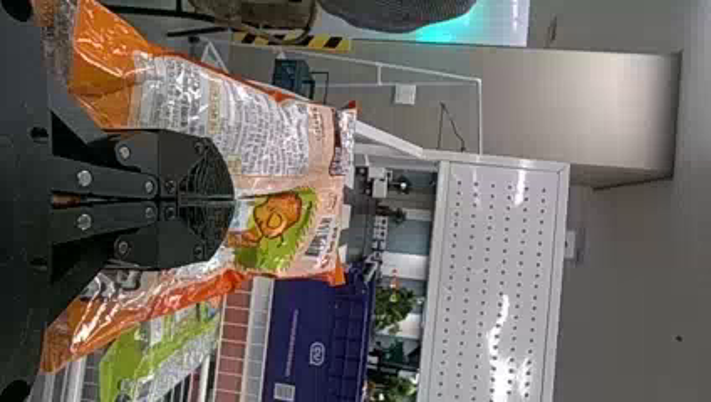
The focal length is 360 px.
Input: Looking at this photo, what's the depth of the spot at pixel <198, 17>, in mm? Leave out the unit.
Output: 1296
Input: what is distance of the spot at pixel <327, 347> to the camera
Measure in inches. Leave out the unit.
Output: 46.5
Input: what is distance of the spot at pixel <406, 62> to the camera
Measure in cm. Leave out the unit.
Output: 225.8
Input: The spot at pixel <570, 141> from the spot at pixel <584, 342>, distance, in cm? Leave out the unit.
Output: 159.1
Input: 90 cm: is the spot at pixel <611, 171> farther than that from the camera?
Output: yes
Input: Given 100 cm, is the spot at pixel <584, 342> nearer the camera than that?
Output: no
